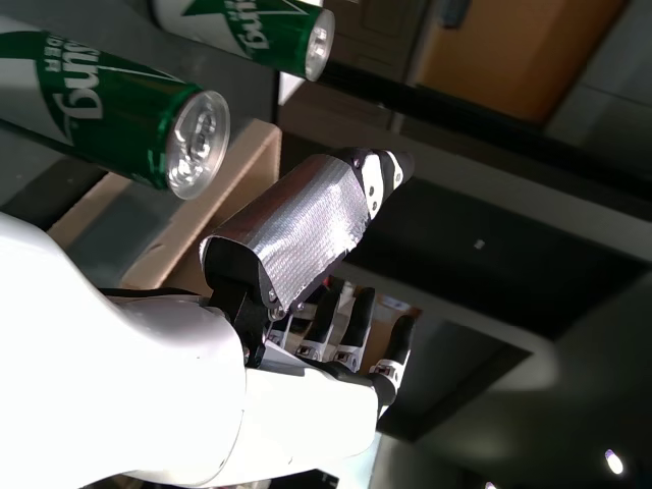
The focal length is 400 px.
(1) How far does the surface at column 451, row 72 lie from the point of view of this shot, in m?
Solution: Depth: 2.035 m.
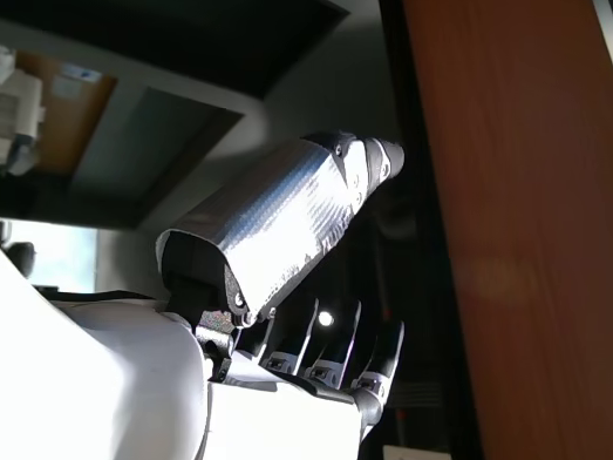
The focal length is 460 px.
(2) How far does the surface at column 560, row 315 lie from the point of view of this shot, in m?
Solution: Depth: 0.522 m.
